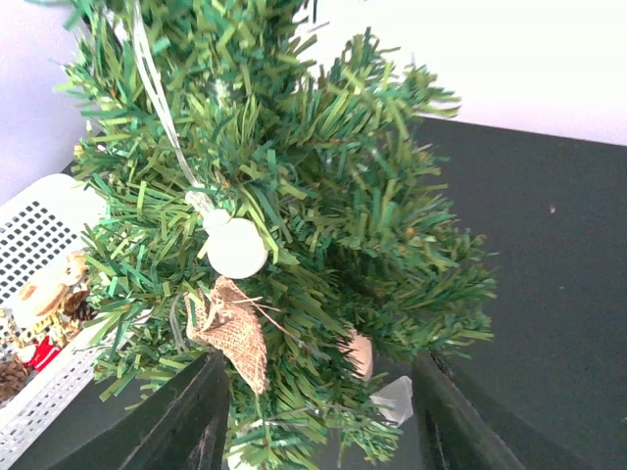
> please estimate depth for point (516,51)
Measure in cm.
49 centimetres
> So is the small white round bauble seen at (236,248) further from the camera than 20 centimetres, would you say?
no
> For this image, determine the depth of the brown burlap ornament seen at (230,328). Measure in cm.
13 centimetres
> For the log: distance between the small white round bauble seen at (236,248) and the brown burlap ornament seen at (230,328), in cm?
4 centimetres
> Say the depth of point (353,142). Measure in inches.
5 inches
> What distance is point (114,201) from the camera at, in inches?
6 inches
